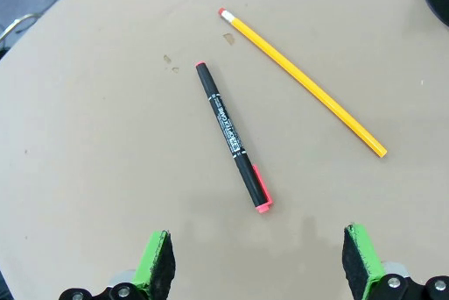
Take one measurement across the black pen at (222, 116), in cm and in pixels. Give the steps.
True size: about 13.2 cm
Endpoints: (197, 63), (266, 209)
Apparent size = sqrt((266 - 197)^2 + (209 - 63)^2) = 161 px
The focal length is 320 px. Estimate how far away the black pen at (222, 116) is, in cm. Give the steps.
Depth = focal length * true size / apparent size = 320 * 13.2 / 161 = 26.2 cm
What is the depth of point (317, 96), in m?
0.25
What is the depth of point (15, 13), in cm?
146.2
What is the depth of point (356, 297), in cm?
11.4
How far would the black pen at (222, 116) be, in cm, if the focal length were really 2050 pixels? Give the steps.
Depth = focal length * true size / apparent size = 2050 * 13.2 / 161 = 168.1 cm
